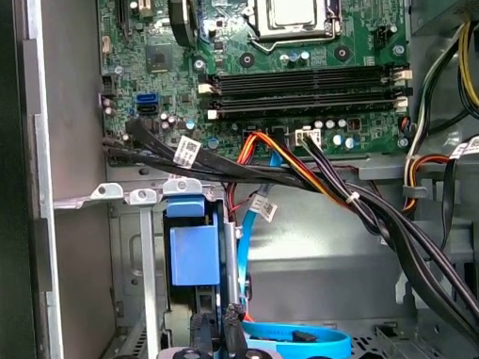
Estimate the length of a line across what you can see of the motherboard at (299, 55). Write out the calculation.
True size ~ 24.2 cm
Edges: (102, 55), (407, 55)
Size in pixels = 407 - 102 = 305 px
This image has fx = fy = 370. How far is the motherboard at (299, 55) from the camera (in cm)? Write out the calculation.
Distance = focal length * true size / size in pixels = 370 * 24.2 / 305 = 29.4 cm
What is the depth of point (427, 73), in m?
0.286
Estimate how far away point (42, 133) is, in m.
0.158
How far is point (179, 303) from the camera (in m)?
0.171
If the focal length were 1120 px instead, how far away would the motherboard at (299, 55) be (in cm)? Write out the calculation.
Distance = focal length * true size / size in pixels = 1120 * 24.2 / 305 = 88.9 cm
